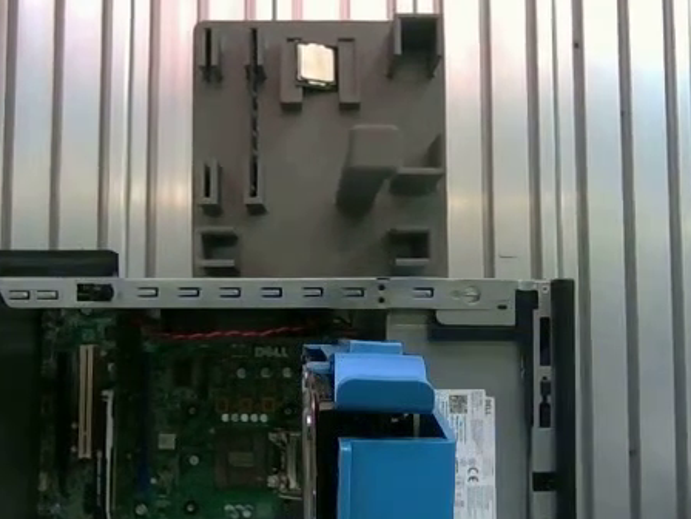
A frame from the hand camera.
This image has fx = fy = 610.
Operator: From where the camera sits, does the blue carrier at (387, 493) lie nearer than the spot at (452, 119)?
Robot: yes
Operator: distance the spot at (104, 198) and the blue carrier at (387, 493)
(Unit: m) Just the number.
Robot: 0.462
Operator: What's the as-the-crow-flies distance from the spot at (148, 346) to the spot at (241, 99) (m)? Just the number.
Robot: 0.213
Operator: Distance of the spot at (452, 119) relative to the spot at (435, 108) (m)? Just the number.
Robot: 0.018
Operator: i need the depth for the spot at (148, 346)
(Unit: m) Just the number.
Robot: 0.470
